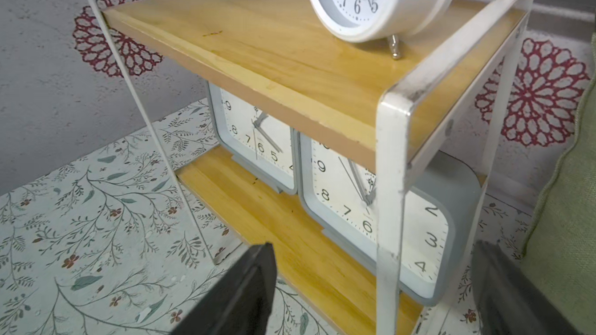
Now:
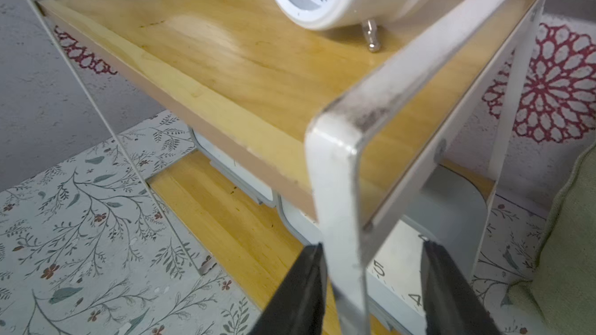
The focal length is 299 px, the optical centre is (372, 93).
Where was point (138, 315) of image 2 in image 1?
[157, 300]
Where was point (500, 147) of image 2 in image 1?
[491, 145]
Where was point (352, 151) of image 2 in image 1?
[407, 113]
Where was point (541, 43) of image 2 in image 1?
[527, 56]
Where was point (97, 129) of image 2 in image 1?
[107, 130]
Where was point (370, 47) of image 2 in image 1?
[393, 55]
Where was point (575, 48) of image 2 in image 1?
[558, 61]
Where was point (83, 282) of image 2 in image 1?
[103, 271]
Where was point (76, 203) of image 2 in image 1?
[91, 199]
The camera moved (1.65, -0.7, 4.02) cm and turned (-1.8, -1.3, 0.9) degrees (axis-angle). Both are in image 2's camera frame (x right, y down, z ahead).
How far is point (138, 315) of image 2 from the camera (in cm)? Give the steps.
Same point in image 1: (157, 300)
Lens distortion: small, but non-square pixels can throw off triangulation
Estimated depth ≈ 35.6 cm
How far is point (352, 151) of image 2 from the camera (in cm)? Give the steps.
Same point in image 1: (407, 113)
Lens distortion: small
Corrected for the turn = (407, 113) rotated by (1.8, 1.3, -0.9) degrees = (414, 103)
Disparity in x = 414 - 352 = 62 px
Pixels from centre = 414 - 372 = 42 px
Depth = (focal length × move right - pixels from centre × move ahead) / disparity = (299 × 1.65 - 42 × 4.02) / 62 = (493.35 - 168.84) / 62 = 324.51 / 62 = 5.2 cm
